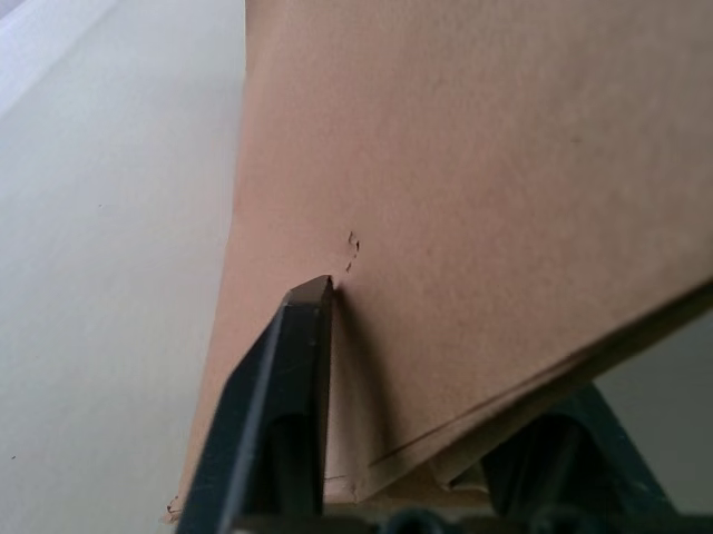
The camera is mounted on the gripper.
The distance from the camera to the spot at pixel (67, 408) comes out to 13.3 centimeters.
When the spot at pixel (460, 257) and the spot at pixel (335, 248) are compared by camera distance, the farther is the spot at pixel (335, 248).
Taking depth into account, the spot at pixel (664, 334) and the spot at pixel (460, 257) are 3.4 centimeters apart.
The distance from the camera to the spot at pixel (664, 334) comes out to 6.6 centimeters.
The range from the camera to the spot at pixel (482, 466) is 6.5 centimeters.
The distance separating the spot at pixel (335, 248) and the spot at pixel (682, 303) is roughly 6.6 centimeters.
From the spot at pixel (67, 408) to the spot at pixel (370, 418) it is 10.6 centimeters.
